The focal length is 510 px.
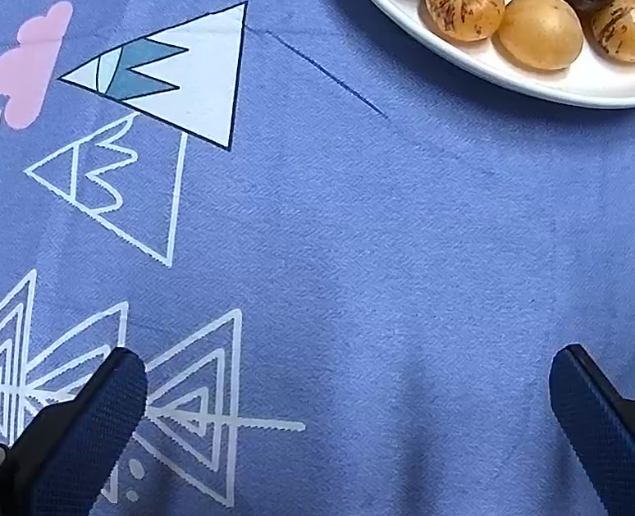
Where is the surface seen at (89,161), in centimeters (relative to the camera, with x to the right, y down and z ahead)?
(-11.6, -4.6, 23.4)

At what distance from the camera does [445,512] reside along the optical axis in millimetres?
199

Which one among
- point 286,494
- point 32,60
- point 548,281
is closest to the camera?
point 286,494

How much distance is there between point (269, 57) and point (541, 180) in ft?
0.50

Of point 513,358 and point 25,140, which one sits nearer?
point 513,358

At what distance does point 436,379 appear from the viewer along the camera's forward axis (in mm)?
213

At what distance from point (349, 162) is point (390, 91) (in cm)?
4.4

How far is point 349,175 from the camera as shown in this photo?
0.23 m

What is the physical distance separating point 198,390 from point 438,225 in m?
0.13

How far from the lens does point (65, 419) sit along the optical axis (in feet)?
0.28

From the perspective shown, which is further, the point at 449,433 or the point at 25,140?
the point at 25,140

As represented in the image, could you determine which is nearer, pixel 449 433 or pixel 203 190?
pixel 449 433

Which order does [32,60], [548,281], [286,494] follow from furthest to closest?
[32,60]
[548,281]
[286,494]

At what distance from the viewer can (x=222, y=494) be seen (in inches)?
7.91

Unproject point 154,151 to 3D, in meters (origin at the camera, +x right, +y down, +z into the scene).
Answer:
(-0.080, -0.051, 0.235)

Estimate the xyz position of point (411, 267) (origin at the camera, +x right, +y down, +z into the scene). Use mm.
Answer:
(42, 5, 224)

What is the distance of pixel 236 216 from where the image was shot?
0.23 meters

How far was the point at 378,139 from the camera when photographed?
0.24 metres

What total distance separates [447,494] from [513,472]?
3.2cm

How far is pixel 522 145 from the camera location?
0.24m

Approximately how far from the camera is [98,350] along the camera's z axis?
0.700 feet

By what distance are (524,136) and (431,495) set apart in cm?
17.9

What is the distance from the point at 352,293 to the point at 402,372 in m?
0.04
